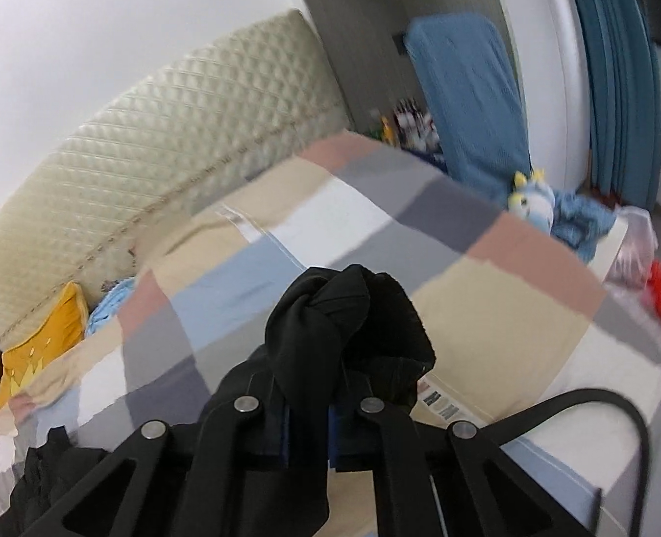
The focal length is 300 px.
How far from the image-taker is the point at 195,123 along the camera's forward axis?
73.6 cm

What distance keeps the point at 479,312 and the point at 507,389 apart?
0.12 metres

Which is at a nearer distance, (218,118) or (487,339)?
(487,339)

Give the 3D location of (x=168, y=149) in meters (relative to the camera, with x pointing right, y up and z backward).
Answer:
(-0.467, 0.352, -0.739)

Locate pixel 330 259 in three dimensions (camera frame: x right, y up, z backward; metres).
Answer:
(-0.001, 0.016, -0.551)

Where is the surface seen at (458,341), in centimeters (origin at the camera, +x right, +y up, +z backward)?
(16.9, -9.5, -36.3)

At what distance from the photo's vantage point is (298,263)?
1.873 feet

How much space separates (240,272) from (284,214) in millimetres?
155

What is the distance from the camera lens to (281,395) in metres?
0.08

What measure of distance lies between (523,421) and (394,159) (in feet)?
1.89

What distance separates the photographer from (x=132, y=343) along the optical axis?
558mm

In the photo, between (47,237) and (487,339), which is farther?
(47,237)

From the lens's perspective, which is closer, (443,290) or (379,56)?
(443,290)

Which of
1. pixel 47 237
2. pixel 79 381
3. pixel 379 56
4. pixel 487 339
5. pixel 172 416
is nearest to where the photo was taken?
pixel 487 339

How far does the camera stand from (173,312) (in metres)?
0.57

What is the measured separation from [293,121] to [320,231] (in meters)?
0.47

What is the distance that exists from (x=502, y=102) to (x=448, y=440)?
859mm

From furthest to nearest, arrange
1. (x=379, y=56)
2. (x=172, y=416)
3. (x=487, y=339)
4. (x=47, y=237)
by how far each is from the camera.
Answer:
(x=379, y=56)
(x=47, y=237)
(x=172, y=416)
(x=487, y=339)

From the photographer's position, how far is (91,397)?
47.6 centimetres

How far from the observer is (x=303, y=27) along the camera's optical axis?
2.362ft

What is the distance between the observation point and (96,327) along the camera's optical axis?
663 mm

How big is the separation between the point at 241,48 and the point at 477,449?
3.172 feet

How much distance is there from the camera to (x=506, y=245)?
437 millimetres
